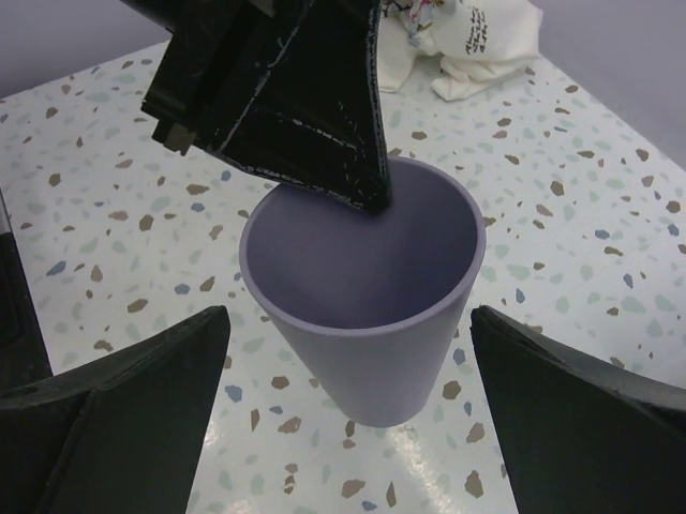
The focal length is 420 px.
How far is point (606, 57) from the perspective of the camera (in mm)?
547

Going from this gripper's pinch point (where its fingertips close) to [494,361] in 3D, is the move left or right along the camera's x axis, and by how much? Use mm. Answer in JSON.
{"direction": "right", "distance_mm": 44}

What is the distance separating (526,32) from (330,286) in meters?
0.497

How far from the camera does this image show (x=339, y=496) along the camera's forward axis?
34.3cm

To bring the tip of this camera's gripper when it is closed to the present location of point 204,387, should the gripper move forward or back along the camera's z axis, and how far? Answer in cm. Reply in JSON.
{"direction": "back", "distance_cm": 2.4}

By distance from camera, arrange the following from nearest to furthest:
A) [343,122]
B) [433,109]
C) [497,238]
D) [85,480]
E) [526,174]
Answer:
[85,480] → [343,122] → [497,238] → [526,174] → [433,109]

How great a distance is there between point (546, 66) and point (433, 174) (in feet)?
1.743

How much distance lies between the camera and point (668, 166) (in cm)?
49.9

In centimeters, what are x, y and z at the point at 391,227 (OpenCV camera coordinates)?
(1.9, -1.7, 19.6)

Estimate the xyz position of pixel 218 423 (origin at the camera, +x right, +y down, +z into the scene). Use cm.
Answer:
(-11.7, 14.0, 36.8)

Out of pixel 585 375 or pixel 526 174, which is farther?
pixel 526 174

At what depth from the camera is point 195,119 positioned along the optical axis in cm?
11.8

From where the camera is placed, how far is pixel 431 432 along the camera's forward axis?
36.5cm

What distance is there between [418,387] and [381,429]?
0.677 feet

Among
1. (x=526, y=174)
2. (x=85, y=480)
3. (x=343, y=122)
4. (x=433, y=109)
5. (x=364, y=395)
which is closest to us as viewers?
(x=85, y=480)

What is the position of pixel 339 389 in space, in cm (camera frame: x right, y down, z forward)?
(-0.5, 5.2, 17.5)

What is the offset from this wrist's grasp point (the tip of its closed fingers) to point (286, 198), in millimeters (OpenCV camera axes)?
(-25, -44, 22)

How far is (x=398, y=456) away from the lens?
1.169ft

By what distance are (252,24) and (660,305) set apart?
46.8 centimetres

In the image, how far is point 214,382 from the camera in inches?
5.38

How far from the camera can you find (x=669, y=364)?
0.392 m

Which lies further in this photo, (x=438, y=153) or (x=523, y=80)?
(x=523, y=80)

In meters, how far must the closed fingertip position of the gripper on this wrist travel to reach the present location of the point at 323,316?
0.060

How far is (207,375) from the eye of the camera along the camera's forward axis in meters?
0.129

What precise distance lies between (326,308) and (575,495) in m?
0.142

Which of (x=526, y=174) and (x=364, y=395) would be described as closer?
(x=364, y=395)

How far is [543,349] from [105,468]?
0.095 m
